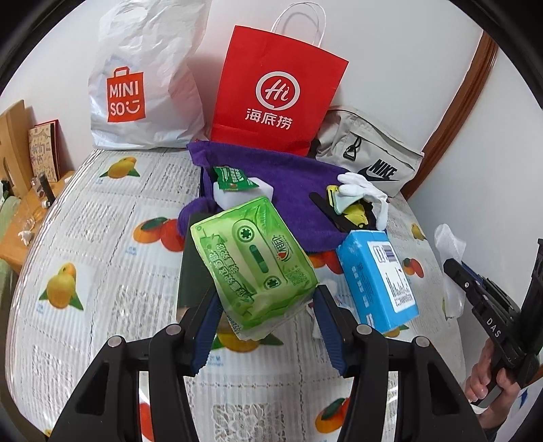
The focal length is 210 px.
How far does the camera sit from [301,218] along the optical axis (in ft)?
1.17

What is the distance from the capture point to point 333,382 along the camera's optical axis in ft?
0.68

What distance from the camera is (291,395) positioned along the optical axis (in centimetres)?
18.6

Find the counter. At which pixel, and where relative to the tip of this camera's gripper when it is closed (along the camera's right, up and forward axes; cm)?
(101, 258), offset (-21.7, 0.6, 7.7)

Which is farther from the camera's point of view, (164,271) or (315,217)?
(315,217)

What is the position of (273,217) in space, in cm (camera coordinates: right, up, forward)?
(0.3, 1.1, 12.5)

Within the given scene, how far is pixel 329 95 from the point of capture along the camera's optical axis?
1.118ft

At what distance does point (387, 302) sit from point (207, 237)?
0.24 meters

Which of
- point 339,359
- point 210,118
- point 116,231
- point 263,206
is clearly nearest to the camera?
point 339,359

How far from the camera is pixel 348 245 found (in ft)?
0.99

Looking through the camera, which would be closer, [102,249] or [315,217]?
[102,249]

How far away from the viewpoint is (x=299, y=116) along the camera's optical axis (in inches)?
14.90

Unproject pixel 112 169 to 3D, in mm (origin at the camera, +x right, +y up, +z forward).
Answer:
(-294, 126, 297)

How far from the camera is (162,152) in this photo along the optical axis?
1.189ft

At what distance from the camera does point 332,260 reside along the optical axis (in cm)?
32.5

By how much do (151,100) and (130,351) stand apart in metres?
0.35

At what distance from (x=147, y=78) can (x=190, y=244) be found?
0.915 ft

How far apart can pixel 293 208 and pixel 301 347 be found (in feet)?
0.76
